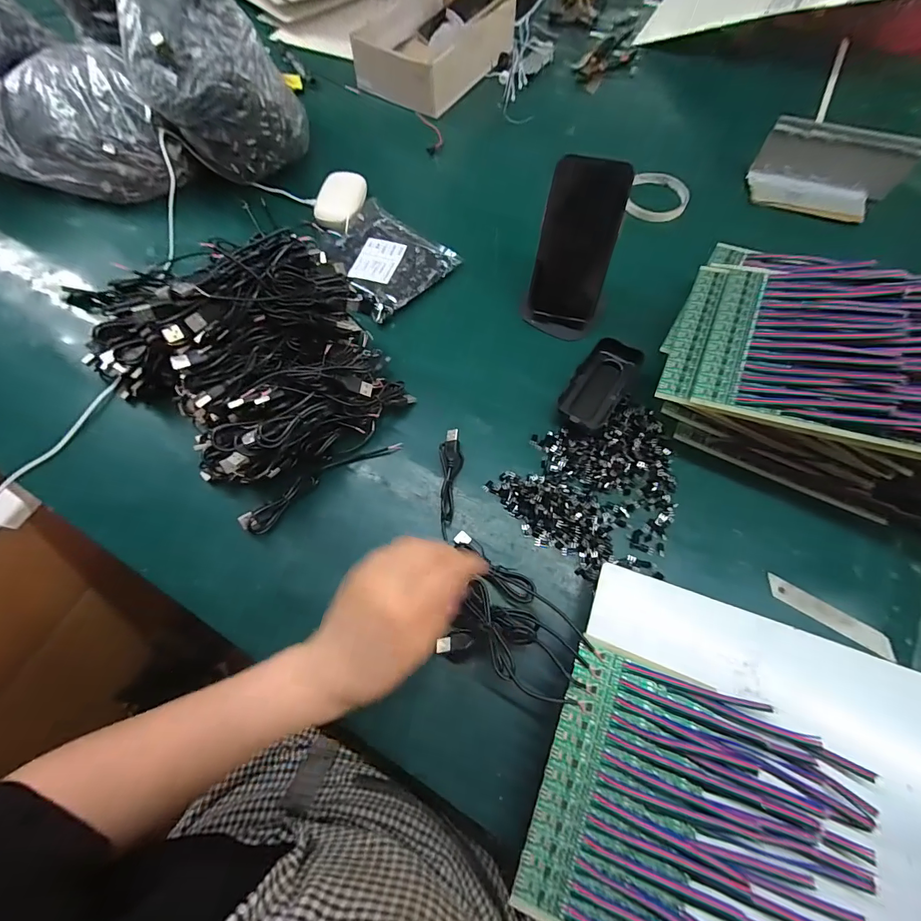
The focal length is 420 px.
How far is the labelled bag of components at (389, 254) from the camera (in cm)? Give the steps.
Opposite edges: (366, 200), (430, 288)
Real size across the view ≈ 13.5 cm
Apparent size = √((430 - 366)² + (288 - 200)²) = 109 px
Distance = focal length · real size / apparent size = 420 · 13.5 / 109 = 52.0 cm
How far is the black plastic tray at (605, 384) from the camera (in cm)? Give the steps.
Opposite edges: (625, 344), (572, 424)
Real size across the view ≈ 9.9 cm
Apparent size = √((625 - 572)² + (424 - 344)²) = 96 px
Distance = focal length · real size / apparent size = 420 · 9.9 / 96 = 43.3 cm
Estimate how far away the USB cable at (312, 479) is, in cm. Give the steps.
Opposite edges: (250, 534), (395, 443)
Real size across the view ≈ 16.4 cm
Apparent size = √((395 - 250)² + (534 - 443)²) = 171 px
Distance = focal length · real size / apparent size = 420 · 16.4 / 171 = 40.3 cm
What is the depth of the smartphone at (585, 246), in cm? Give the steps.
Opposite edges: (599, 158), (550, 334)
Real size across the view ≈ 19.0 cm
Apparent size = √((599 - 550)² + (334 - 158)²) = 183 px
Distance = focal length · real size / apparent size = 420 · 19.0 / 183 = 43.6 cm
